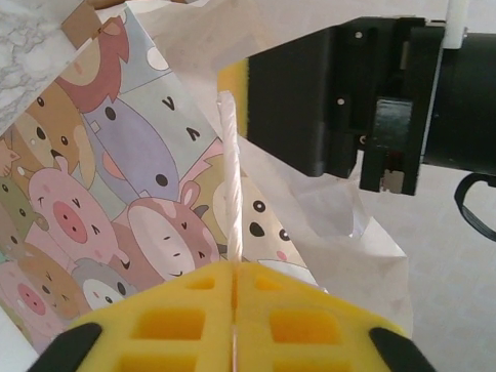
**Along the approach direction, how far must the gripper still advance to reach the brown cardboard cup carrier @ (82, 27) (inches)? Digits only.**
15.9

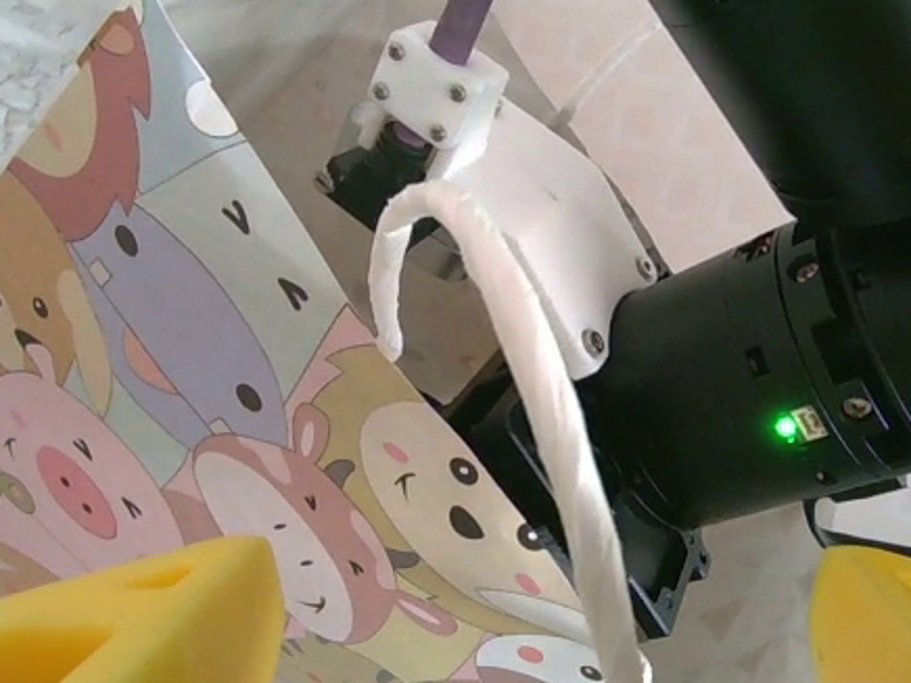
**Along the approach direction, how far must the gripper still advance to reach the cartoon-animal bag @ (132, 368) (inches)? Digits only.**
2.9

